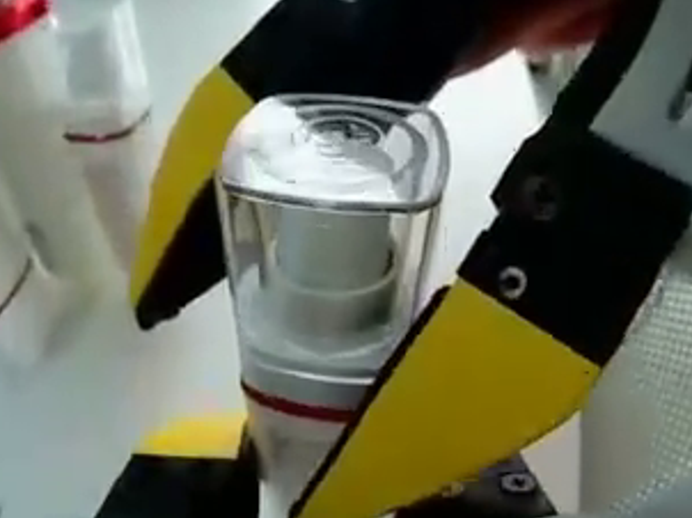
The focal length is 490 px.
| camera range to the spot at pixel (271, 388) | 7.0 centimeters |
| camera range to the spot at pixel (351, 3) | 7.0 centimeters |
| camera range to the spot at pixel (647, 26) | 4.7 centimeters |
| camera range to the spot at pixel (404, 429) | 5.6 centimeters |
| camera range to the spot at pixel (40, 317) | 17.3 centimeters |
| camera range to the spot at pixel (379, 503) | 5.8 centimeters |
